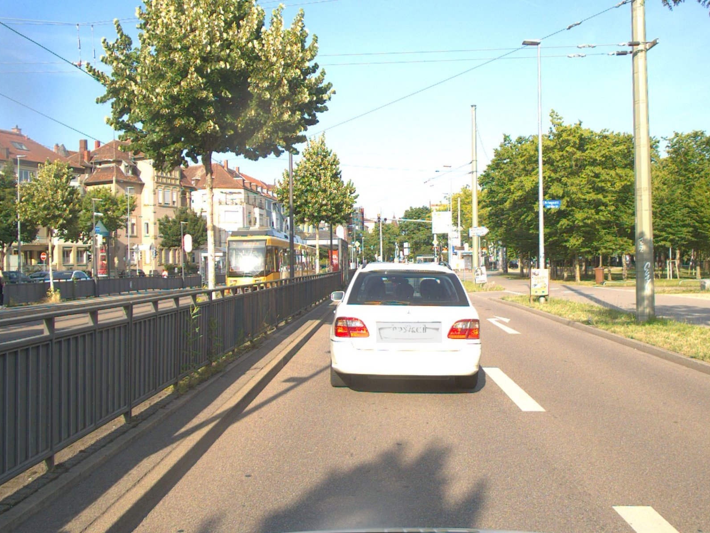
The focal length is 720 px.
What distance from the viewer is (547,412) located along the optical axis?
730 centimetres

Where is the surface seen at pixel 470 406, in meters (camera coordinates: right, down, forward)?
(1.21, 1.40, 7.50)

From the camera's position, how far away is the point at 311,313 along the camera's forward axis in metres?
19.2

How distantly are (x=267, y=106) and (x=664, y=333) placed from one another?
836cm

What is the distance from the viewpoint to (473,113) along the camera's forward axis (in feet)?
155

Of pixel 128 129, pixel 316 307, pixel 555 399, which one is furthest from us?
pixel 316 307

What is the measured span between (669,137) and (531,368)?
4408 cm

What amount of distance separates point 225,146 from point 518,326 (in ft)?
27.7

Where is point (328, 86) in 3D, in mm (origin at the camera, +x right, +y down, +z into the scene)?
(-432, -2746, 11486)

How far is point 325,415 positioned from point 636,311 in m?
12.2

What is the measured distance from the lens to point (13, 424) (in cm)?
410

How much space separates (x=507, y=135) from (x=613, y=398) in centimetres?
5737

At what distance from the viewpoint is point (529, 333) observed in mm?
15150

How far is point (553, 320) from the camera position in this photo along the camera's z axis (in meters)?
18.7

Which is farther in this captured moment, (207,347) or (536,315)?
(536,315)

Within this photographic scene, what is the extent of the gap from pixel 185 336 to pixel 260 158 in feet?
17.5

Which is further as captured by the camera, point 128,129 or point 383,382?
point 128,129

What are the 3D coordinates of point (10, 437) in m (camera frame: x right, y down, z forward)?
(-1.90, 0.90, 4.05)

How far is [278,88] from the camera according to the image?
36.6 ft

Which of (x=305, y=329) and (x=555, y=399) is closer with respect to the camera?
(x=555, y=399)

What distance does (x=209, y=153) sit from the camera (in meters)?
11.7

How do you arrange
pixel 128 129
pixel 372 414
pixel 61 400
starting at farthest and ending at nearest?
pixel 128 129, pixel 372 414, pixel 61 400

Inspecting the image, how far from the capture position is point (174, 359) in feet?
24.0
